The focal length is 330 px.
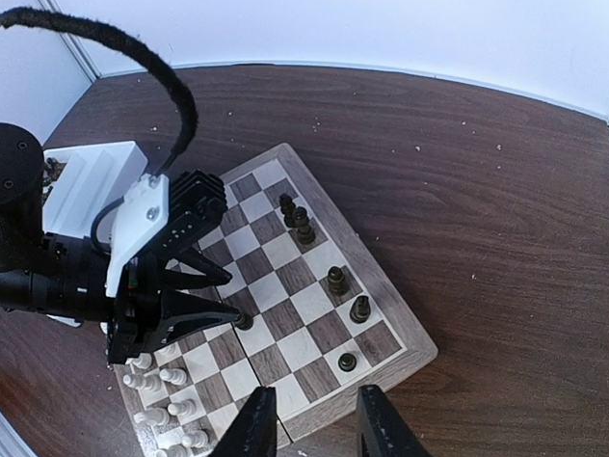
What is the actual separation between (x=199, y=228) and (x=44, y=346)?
376mm

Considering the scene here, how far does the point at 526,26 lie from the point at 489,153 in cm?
21.7

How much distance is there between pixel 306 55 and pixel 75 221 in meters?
0.465

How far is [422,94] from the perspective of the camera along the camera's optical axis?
429 millimetres

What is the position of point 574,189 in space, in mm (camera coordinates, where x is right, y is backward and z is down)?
(345, -316, -49)

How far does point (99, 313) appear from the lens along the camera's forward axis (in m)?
0.181

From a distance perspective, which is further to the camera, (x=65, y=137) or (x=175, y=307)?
(x=65, y=137)

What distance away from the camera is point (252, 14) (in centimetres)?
47.2

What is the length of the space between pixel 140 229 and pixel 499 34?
0.513 metres

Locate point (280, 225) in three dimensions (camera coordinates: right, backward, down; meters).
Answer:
(-0.024, -0.330, -0.003)

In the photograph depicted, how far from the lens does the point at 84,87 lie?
693mm

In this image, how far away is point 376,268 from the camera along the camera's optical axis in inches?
11.47

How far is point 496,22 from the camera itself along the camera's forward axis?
1.146 ft

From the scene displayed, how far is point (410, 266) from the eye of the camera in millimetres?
311

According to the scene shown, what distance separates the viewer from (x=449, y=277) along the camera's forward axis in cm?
29.9

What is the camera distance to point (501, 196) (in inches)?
13.04

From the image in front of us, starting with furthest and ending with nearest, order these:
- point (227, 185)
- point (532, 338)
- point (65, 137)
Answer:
1. point (65, 137)
2. point (227, 185)
3. point (532, 338)

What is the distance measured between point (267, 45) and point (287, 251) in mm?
411

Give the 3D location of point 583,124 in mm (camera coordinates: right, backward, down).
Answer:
(435, -362, -162)

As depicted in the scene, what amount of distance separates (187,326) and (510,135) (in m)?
0.443

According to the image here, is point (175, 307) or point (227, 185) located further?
point (227, 185)

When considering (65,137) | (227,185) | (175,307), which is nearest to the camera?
(175,307)

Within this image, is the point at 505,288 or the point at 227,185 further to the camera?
the point at 227,185
